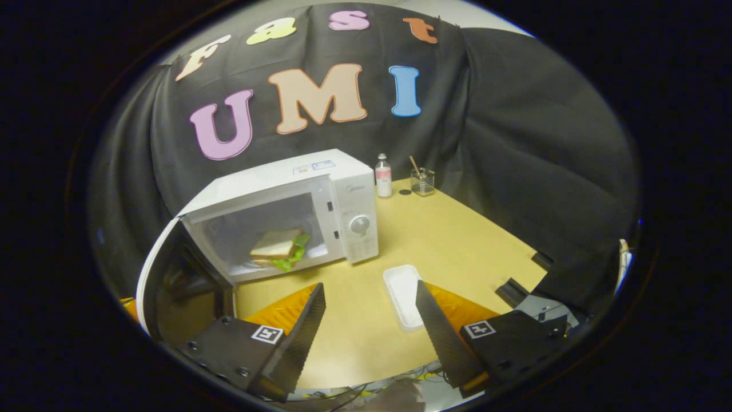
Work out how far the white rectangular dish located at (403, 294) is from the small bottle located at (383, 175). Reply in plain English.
Roughly 19.7 inches.
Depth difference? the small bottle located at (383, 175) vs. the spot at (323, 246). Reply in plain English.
Just about 9.8 inches.
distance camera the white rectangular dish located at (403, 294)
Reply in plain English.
13.0 inches or so.
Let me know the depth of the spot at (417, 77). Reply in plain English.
Approximately 24.0 inches.
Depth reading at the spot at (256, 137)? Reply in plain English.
It's roughly 21.8 inches from the lens.
